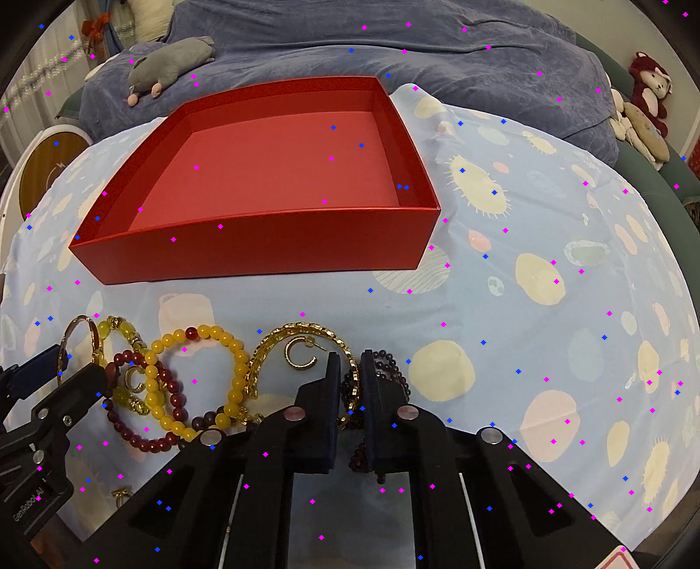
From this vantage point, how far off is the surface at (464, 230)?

about 17.2 cm

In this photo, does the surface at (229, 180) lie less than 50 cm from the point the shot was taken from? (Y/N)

Y

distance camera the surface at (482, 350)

about 13.7 cm

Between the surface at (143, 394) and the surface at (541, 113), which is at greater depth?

the surface at (541, 113)

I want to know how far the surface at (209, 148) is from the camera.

about 23.8 cm

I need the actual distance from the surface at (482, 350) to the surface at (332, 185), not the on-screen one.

about 15.8 cm

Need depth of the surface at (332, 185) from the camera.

about 19.9 cm

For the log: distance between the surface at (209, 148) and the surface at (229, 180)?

about 8.5 cm

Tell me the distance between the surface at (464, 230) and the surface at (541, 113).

about 87.9 cm

